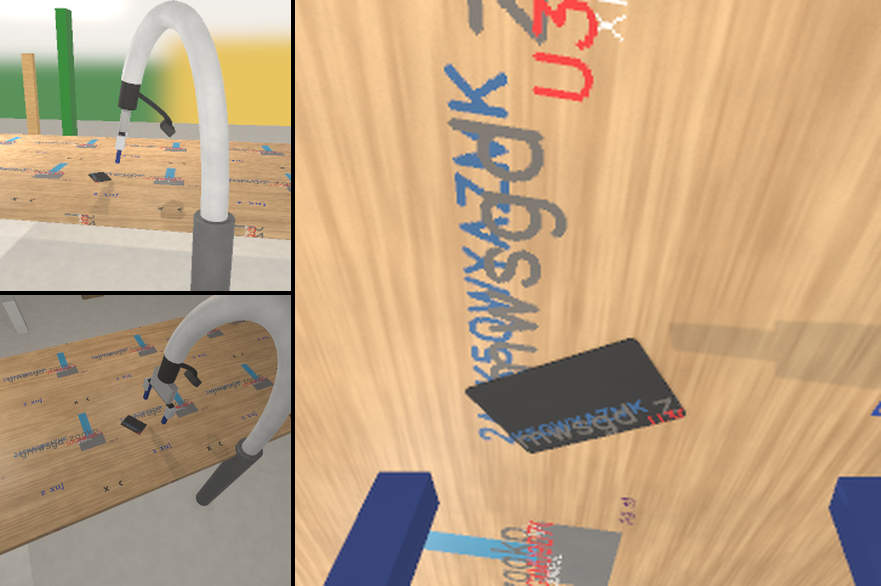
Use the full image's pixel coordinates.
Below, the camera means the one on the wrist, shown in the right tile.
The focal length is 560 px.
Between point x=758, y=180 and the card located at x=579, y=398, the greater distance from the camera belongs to the card located at x=579, y=398.
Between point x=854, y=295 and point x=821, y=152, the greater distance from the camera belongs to point x=854, y=295.
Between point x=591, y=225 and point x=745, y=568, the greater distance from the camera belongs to point x=745, y=568.
